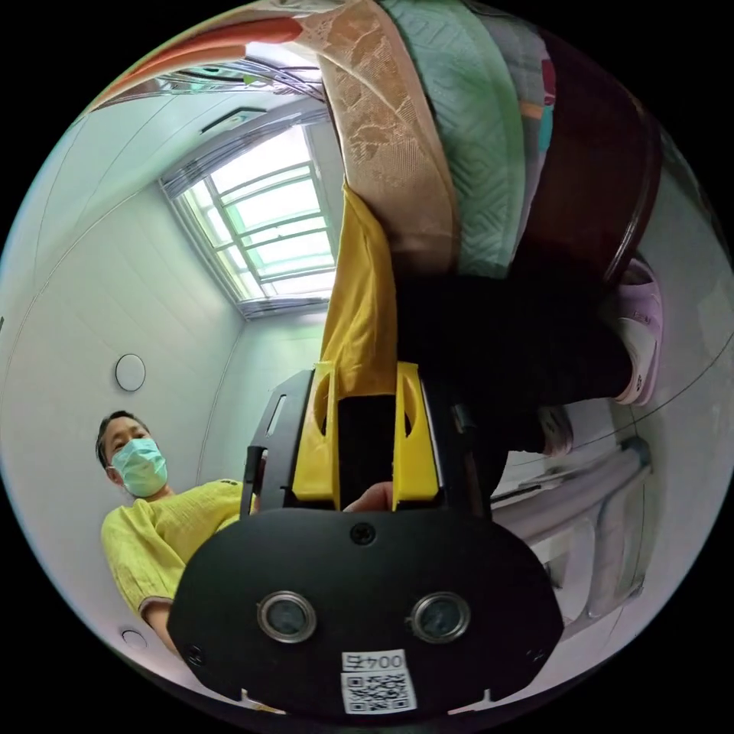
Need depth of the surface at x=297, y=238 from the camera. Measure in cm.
It's roughly 260.7 cm from the lens.
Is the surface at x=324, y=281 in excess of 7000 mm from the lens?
no
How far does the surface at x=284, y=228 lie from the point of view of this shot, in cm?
Somewhere near 243.6 cm.
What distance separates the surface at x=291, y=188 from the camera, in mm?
About 1953 mm.
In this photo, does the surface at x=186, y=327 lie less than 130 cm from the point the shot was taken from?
no
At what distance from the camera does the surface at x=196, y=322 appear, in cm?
Its depth is about 257.2 cm.
